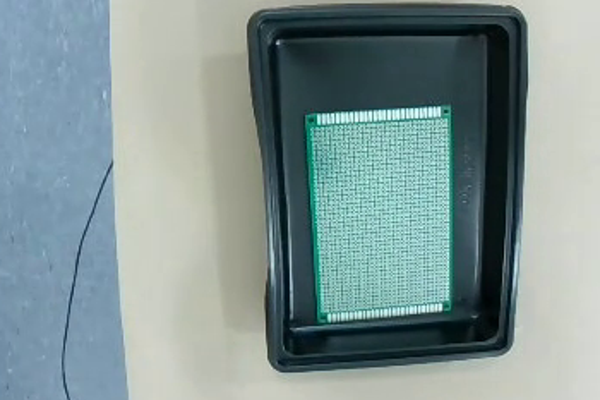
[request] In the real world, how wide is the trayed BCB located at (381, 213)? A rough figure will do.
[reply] 8 cm
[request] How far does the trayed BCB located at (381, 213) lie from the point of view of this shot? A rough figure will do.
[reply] 33 cm
